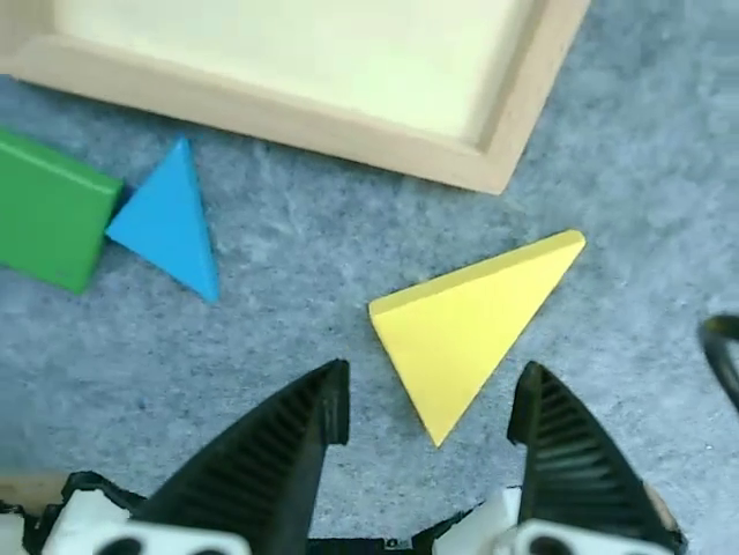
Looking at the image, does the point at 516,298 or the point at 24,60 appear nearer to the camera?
the point at 24,60

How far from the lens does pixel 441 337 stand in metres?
0.166

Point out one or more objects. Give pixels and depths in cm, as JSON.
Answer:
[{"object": "yellow triangle", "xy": [468, 325], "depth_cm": 16.5}]

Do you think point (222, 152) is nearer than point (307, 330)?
Yes

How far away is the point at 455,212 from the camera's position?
0.500 ft

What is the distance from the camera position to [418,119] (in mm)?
134

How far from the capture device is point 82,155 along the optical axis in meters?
0.134

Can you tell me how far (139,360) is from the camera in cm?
17.3

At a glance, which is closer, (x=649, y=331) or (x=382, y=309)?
(x=382, y=309)

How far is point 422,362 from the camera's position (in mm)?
171

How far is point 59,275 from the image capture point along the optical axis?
142mm

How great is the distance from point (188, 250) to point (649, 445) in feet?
0.658

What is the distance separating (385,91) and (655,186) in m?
0.085

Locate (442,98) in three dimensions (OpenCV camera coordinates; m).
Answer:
(0.015, -0.045, 0.131)

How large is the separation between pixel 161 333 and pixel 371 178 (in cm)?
8.5

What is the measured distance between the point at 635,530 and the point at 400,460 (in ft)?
0.476

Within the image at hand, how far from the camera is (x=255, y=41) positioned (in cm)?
12.0

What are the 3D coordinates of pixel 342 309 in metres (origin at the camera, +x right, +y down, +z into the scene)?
(-0.013, 0.010, 0.169)
